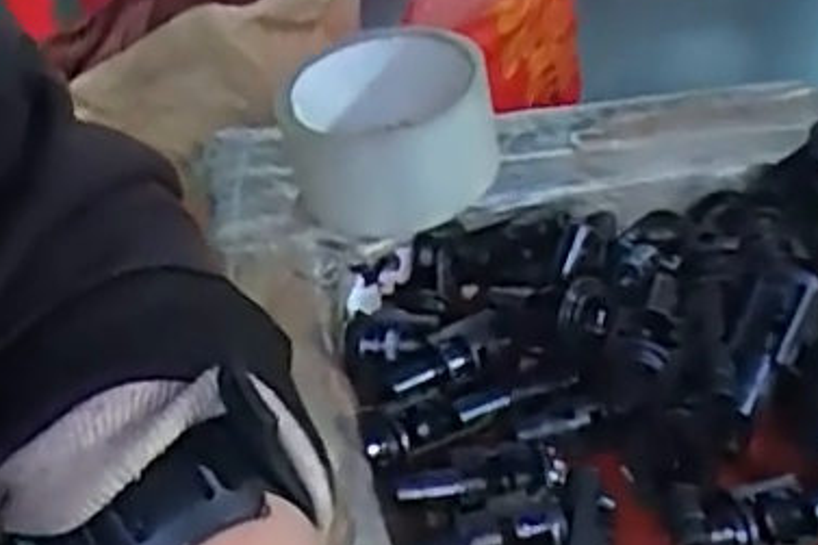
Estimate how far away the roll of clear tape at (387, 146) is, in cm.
52.7
